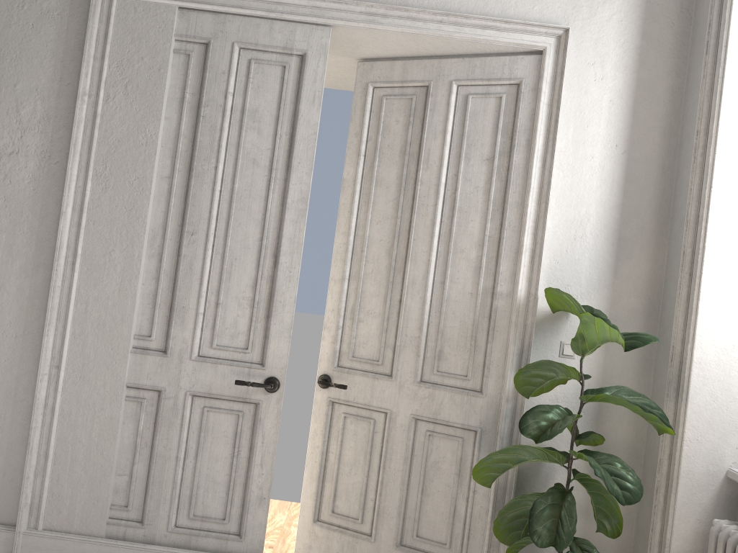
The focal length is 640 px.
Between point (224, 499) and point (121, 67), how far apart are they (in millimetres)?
2231

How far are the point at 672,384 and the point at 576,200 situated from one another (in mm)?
976

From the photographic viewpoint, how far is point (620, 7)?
3.20 metres

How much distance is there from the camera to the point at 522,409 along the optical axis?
3.11m

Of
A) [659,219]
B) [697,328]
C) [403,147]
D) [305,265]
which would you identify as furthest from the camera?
[305,265]

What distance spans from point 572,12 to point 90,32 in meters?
2.41

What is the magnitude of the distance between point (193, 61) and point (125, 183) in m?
0.71

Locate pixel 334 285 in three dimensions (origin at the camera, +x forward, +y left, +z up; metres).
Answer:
(3.58, 0.19, -0.02)

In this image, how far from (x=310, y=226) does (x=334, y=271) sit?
4127 centimetres

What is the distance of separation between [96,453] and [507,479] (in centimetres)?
203

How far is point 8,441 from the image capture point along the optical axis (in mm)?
3170

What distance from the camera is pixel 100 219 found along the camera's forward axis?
3.20 meters

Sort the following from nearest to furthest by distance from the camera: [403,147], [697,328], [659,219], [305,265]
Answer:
1. [697,328]
2. [659,219]
3. [403,147]
4. [305,265]

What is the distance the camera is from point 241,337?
321 centimetres

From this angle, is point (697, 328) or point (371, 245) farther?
point (371, 245)

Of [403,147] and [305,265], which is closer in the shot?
[403,147]

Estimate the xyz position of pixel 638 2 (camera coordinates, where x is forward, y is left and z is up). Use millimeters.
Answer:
(3195, -1349, 1399)

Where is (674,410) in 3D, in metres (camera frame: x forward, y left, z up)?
(2.85, -1.36, -0.57)

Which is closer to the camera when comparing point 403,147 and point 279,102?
point 279,102

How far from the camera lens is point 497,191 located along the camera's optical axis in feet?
10.7

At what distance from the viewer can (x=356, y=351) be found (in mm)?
3513

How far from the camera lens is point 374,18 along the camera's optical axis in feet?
10.5

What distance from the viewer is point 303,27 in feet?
10.6
